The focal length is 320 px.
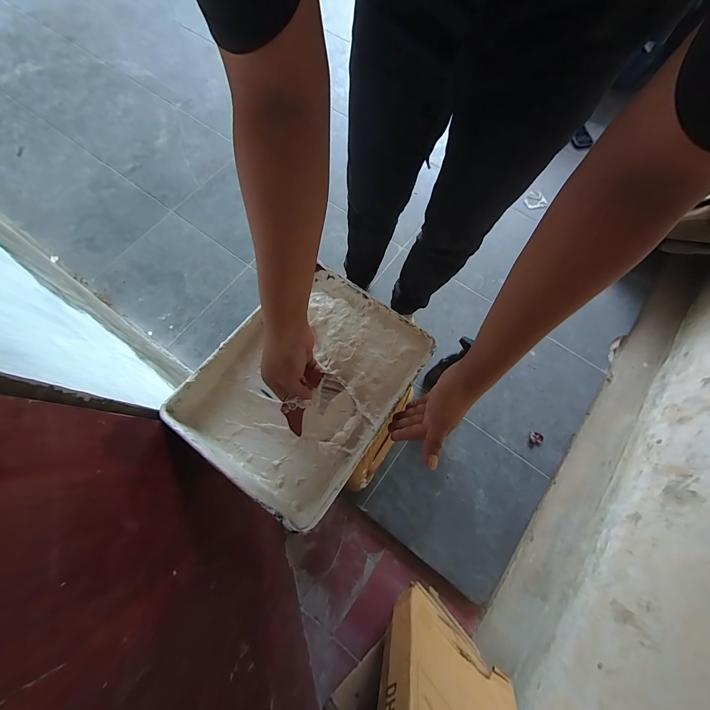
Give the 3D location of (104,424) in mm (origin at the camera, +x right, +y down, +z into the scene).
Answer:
(-267, 74, 341)

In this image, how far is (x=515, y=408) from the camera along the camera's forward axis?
0.999 m

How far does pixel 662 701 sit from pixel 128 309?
5.008 feet

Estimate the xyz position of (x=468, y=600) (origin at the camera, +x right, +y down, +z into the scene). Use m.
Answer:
(0.299, 0.642, 0.836)

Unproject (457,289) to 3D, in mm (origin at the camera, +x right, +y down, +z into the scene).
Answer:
(348, -223, 1080)

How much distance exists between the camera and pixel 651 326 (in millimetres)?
1084

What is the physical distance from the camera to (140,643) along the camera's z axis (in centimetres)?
31.4

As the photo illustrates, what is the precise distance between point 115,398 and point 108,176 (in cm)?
123.4

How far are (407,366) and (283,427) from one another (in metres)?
0.225

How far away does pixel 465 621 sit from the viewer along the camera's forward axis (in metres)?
0.825

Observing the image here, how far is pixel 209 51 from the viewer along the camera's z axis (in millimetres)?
1370

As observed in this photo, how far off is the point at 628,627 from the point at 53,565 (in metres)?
0.967

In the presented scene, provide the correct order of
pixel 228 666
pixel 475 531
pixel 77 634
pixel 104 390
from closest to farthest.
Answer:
pixel 77 634 → pixel 104 390 → pixel 228 666 → pixel 475 531

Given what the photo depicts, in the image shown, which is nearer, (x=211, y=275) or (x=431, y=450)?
(x=431, y=450)

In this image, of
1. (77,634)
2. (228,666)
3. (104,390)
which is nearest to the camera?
(77,634)

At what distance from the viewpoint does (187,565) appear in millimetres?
415

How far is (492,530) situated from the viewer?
34.36 inches

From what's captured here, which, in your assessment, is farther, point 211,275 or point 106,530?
point 211,275

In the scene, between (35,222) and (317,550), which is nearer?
(317,550)

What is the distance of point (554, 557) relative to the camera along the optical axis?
2.872 ft

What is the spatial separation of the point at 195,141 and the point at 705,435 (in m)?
1.863

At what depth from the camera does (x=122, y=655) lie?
29.1 centimetres

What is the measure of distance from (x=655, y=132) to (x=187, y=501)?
62.7cm
